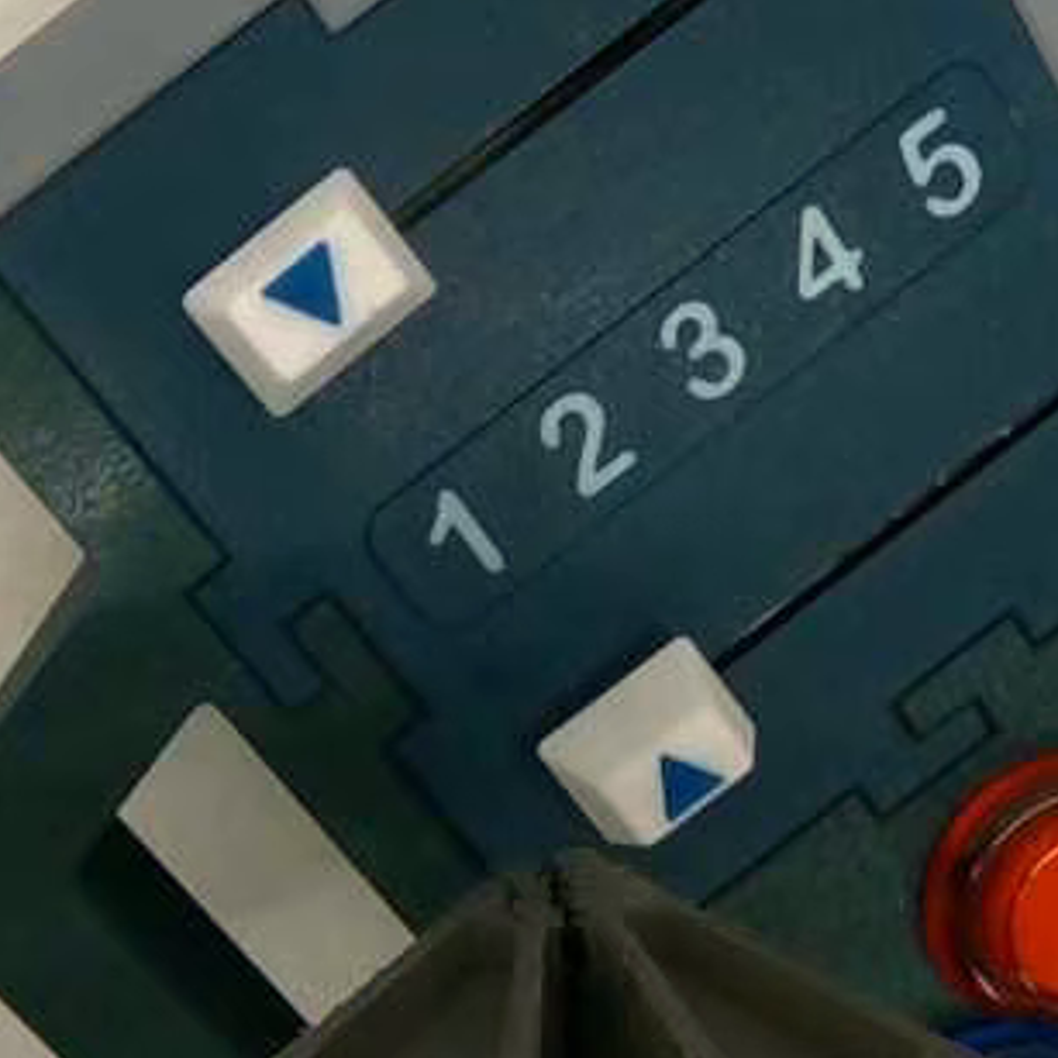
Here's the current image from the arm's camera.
[request] Planning a pinch grasp on the bottom slider at x=653, y=753: how wide is it (cm)?
[reply] 1.9
[request] Order the matching top slider knob at x=304, y=294 and the bottom slider at x=653, y=753 by distance to the camera: which is closest?
[reply] matching top slider knob
[request] In this picture, how far from the camera is the handle at x=67, y=859 (cm)?
[reply] 14.9
